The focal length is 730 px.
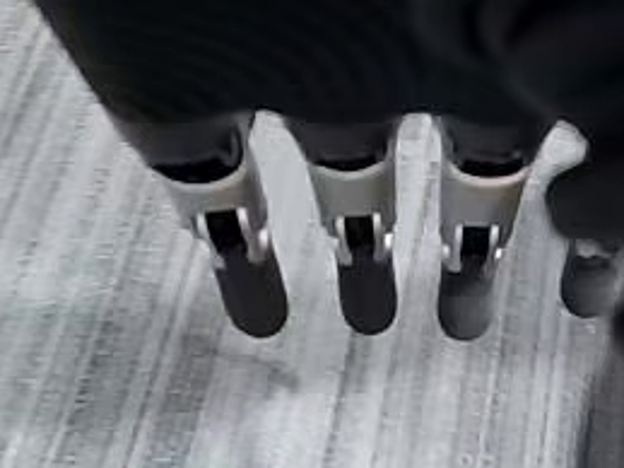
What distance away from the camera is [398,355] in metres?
0.561

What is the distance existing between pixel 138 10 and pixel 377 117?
28mm

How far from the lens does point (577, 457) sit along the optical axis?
1.712 feet

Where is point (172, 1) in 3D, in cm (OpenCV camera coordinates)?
(-1.3, -2.2, 8.0)

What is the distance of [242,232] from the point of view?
0.147 meters

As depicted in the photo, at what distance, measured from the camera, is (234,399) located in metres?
0.546

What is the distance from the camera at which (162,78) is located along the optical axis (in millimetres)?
90

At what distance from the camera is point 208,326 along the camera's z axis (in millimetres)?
573

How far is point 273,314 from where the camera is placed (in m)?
0.172

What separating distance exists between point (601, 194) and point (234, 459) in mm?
498

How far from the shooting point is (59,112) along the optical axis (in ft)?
2.163

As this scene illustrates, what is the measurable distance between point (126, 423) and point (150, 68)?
0.489 m

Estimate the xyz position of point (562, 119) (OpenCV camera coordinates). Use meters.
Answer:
(0.023, -0.011, 0.069)

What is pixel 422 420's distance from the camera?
0.537m

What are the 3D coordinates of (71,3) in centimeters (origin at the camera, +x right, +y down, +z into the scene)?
(-2.4, -2.2, 8.3)
